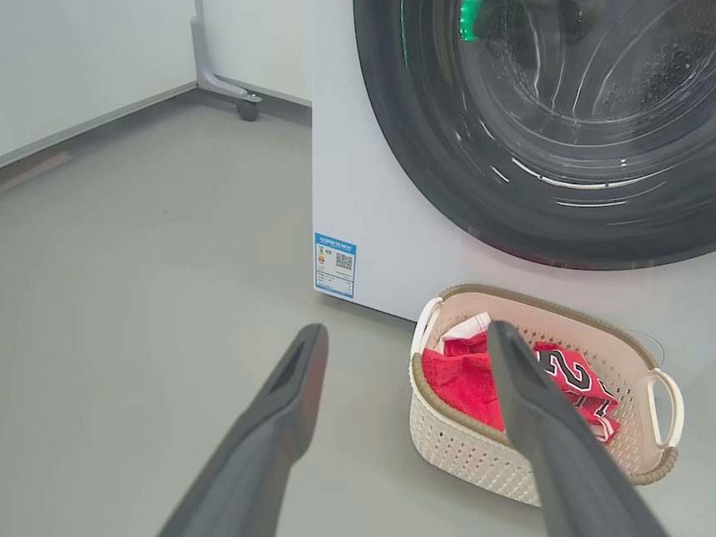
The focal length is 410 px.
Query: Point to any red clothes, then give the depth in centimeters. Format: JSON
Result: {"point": [458, 387], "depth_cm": 47.3}
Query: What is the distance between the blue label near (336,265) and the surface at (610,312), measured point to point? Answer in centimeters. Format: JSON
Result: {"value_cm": 39.9}
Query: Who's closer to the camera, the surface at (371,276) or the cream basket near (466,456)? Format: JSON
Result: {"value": "cream basket near (466,456)"}
